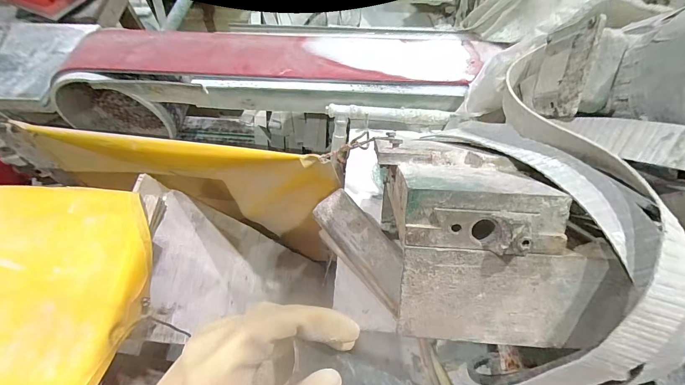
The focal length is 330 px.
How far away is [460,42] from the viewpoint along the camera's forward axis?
2.428 feet

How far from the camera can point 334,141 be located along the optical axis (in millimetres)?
718

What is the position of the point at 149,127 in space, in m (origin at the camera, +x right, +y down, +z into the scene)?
(-0.578, -0.196, 0.993)

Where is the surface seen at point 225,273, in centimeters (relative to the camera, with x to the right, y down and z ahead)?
(-29.4, 20.5, 83.4)

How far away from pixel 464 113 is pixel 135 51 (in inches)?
28.83

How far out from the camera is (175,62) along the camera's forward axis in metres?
0.741

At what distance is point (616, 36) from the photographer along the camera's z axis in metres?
0.333

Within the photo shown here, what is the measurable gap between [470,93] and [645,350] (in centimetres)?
48.8

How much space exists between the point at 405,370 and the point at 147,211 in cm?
95.6

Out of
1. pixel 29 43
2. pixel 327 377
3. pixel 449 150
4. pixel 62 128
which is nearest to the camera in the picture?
pixel 327 377

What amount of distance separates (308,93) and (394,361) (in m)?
0.915

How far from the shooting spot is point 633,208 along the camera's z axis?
24.7cm

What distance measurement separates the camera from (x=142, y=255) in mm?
512

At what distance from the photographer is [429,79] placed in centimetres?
69.9

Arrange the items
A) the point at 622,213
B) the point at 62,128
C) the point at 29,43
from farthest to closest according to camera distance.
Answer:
1. the point at 29,43
2. the point at 62,128
3. the point at 622,213

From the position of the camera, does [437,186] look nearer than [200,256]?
Yes

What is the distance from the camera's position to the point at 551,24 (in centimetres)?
53.3

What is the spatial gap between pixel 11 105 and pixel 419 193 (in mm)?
1112

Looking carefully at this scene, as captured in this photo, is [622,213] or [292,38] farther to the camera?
[292,38]

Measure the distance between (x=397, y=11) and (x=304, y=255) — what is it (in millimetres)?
800

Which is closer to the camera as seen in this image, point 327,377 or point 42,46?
point 327,377

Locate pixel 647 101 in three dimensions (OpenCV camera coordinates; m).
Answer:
(0.278, -0.083, 0.302)

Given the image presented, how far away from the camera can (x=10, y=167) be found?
1203 mm
